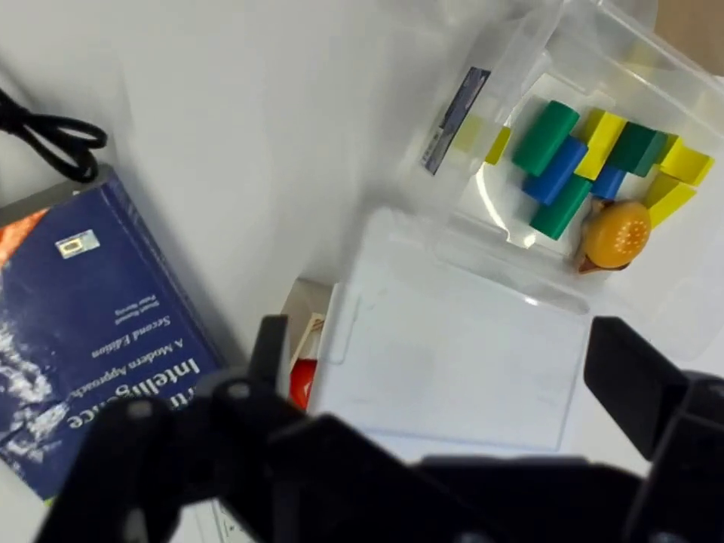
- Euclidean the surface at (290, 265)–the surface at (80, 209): 7.2 inches
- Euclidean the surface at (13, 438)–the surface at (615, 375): 17.2 inches
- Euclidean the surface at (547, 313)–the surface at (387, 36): 13.0 inches
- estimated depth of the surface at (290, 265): 19.4 inches
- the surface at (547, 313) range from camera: 23.4 inches
